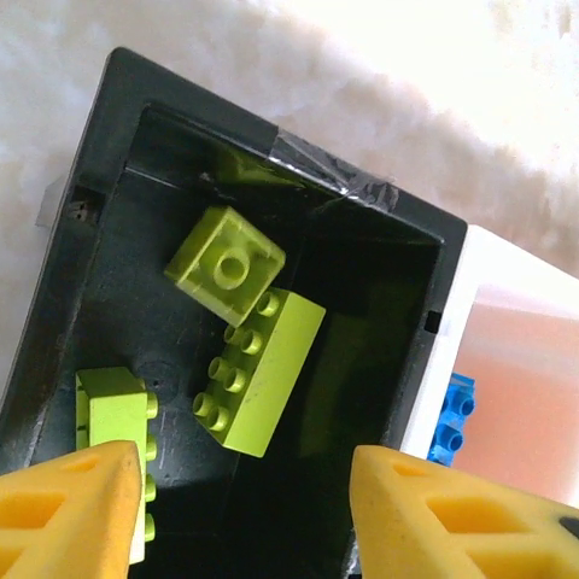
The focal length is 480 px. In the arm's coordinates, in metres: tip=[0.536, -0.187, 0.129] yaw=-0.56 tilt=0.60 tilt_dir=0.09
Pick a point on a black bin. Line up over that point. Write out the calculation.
Black bin: pixel (100, 169)
Going straight down, the gripper lands at: (117, 355)
Offset right in the image ≈ -0.021 m
Offset up in the image ≈ 0.059 m
Image right, in the arm's axes = (cos(yaw), sin(yaw)) = (cos(-0.56), sin(-0.56)) = (0.847, -0.531)
Image up, in the arm's axes = (-sin(yaw), cos(yaw)) = (0.531, 0.847)
Move = offset right * image right + offset up * image up = -0.021 * (0.847, -0.531) + 0.059 * (0.531, 0.847) = (0.014, 0.061) m
New position = tip + move = (0.536, -0.187) + (0.014, 0.061) = (0.550, -0.126) m
Length of the move = sqrt(0.014^2 + 0.061^2) = 0.063 m
Lined up before moving (within 0.02 m)? 0.063 >= 0.02, so no
